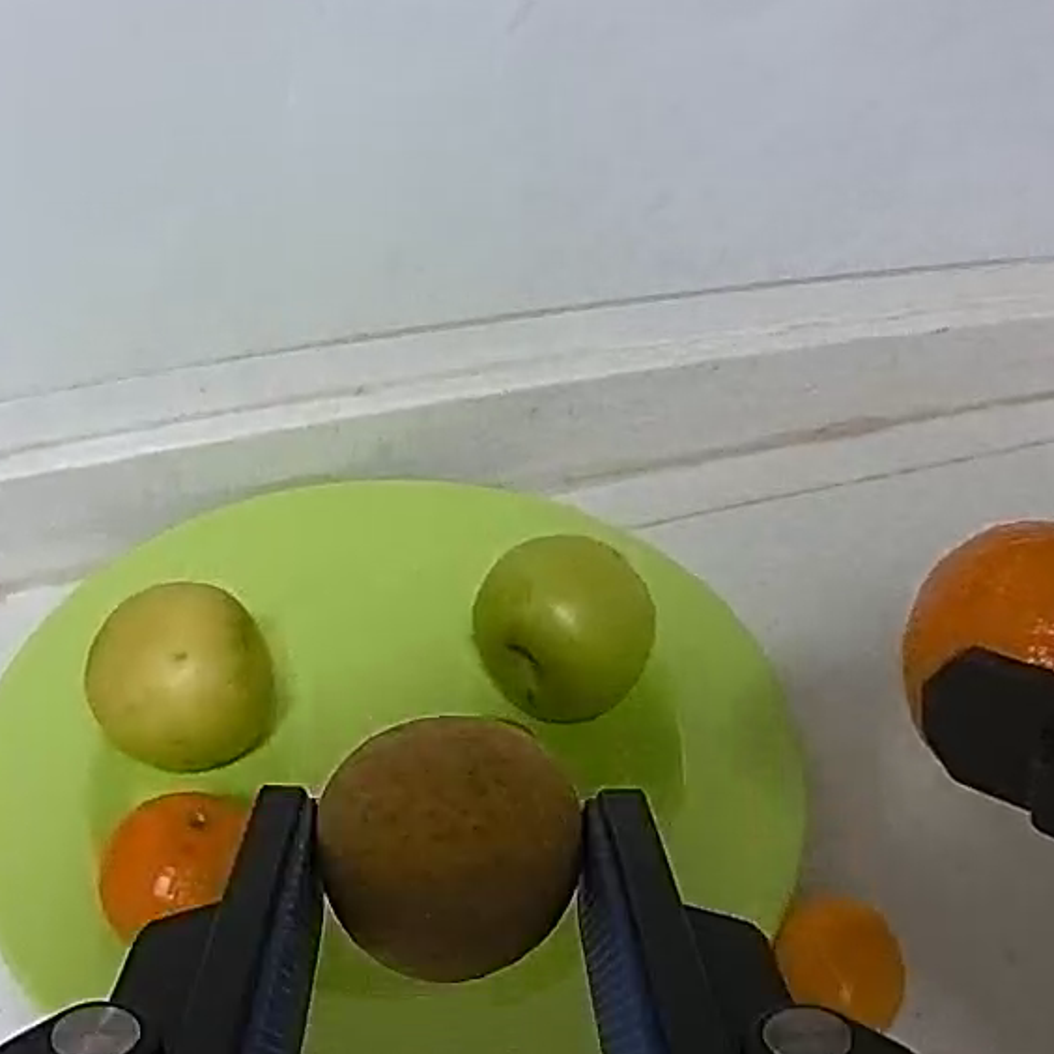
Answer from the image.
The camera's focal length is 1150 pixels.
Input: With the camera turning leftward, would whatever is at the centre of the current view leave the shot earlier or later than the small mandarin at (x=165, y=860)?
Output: earlier
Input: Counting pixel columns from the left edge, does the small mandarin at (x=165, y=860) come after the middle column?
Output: no
